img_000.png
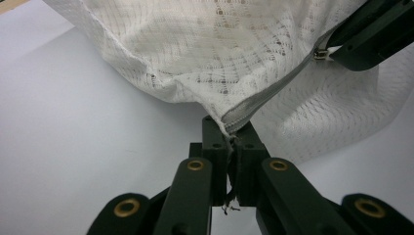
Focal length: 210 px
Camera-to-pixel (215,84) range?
Around 10.2 centimetres
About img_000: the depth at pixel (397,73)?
Around 18.8 centimetres
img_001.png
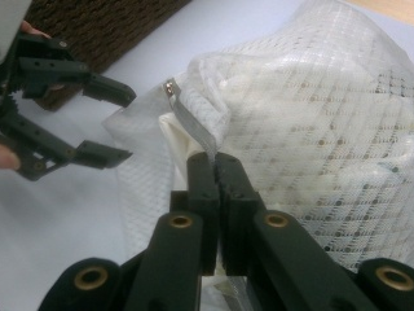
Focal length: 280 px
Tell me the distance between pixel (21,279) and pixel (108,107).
Around 18.6 centimetres
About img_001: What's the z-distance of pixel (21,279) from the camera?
Around 22.5 centimetres
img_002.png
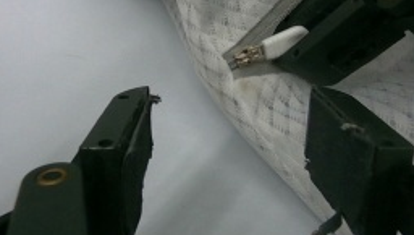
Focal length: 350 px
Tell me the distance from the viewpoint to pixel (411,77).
Around 15.4 centimetres
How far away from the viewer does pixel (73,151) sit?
Around 14.9 centimetres
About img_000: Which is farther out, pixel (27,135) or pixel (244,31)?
Pixel (27,135)
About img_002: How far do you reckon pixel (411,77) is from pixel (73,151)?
Around 15.0 centimetres
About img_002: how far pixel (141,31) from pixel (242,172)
Around 8.8 centimetres
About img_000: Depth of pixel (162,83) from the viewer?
Around 13.5 centimetres
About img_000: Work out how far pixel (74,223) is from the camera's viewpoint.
Around 13.9 centimetres
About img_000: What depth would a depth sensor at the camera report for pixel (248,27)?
Around 13.1 centimetres
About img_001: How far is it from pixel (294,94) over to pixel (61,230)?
Around 22.4 centimetres
